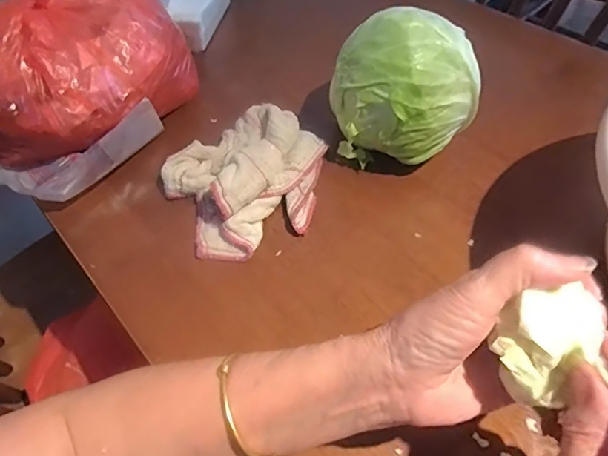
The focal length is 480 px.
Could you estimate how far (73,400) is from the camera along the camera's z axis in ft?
1.012

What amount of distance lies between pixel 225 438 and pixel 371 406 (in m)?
0.086

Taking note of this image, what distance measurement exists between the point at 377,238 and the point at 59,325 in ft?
1.549

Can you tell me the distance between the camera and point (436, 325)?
25.2 centimetres

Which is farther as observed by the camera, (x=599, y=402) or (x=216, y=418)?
(x=216, y=418)

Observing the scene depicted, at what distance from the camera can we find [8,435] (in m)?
0.279

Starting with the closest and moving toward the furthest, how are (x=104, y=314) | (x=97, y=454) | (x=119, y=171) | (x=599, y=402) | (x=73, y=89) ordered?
(x=599, y=402) < (x=97, y=454) < (x=73, y=89) < (x=119, y=171) < (x=104, y=314)

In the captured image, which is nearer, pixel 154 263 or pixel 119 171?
pixel 154 263

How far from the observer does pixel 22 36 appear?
1.281 ft

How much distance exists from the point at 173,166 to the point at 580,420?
0.360 metres

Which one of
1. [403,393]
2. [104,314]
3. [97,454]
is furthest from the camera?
[104,314]

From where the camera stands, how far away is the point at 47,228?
85.5 centimetres

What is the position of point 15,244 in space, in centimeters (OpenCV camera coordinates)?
(-54.4, 3.0, 84.2)

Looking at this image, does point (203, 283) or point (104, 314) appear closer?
point (203, 283)

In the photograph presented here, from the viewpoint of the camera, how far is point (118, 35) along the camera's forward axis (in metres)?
0.423

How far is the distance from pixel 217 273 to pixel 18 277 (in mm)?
541

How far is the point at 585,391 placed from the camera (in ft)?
0.759

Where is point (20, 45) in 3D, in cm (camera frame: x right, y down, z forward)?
(-25.8, -16.6, 39.2)

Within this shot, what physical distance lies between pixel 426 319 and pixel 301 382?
0.077 m

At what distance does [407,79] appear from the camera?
404 millimetres

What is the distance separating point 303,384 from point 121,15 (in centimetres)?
37.5

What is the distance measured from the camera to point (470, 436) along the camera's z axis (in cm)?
34.4

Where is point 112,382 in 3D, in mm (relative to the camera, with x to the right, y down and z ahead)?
(-130, 102, 316)
